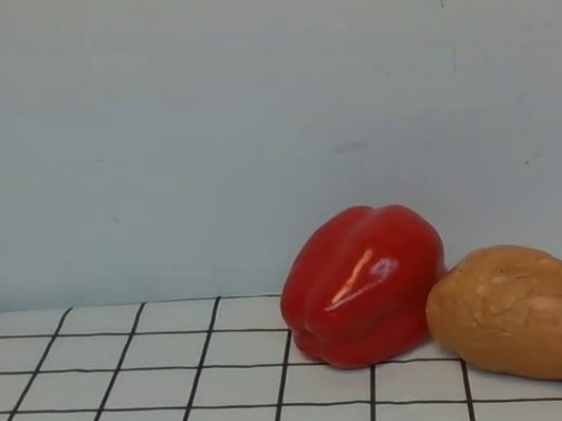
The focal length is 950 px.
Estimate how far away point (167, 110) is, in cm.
54.4
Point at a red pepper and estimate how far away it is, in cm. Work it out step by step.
Location: (365, 272)
Edge pixels: (341, 367), (381, 207)
Span in pixels = sqrt((381 - 341)^2 + (367 - 207)^2) = 165 px
Physical span: about 8.6 cm
Depth = focal length * physical span / span in pixels = 950 * 8.6 / 165 = 49.5 cm
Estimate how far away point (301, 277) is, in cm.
49.3
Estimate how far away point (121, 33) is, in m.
0.523
